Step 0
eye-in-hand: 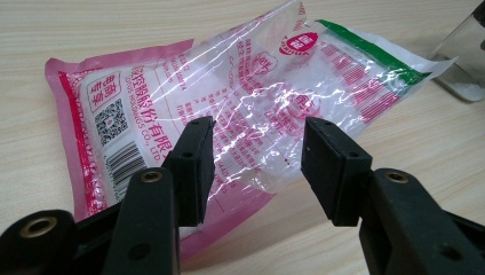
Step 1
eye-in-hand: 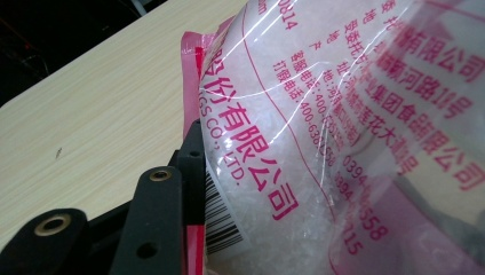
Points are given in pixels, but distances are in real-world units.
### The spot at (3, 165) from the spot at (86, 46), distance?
Roughly 129.2 centimetres

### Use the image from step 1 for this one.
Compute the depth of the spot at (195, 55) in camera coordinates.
Roughly 13.5 centimetres

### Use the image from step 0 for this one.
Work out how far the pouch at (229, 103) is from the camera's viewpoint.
Roughly 15.2 centimetres

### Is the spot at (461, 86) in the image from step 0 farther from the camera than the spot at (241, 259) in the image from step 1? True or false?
True

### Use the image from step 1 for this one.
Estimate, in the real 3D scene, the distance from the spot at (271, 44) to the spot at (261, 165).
Roughly 4.4 centimetres

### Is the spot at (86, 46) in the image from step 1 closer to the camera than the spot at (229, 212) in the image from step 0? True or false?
False

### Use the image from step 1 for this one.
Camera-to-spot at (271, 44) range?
Roughly 9.0 centimetres

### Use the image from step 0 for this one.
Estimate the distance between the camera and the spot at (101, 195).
Roughly 13.9 centimetres

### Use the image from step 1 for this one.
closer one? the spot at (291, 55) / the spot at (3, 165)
The spot at (291, 55)

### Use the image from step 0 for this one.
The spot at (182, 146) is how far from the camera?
Roughly 8.4 centimetres

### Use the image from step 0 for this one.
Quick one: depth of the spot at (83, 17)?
Roughly 22.5 centimetres

